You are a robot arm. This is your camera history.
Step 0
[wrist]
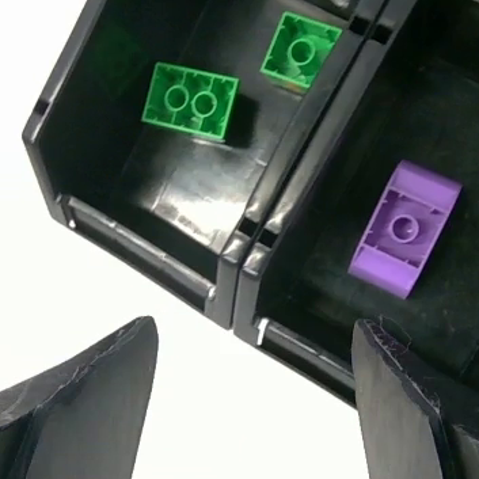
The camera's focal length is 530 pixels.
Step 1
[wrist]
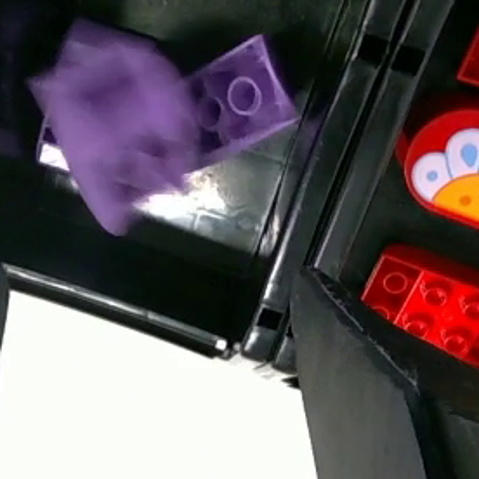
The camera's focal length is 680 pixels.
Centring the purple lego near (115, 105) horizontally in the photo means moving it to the right.
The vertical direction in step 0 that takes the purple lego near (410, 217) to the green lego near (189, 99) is up.
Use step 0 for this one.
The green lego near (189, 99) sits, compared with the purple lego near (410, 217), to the left in the photo.
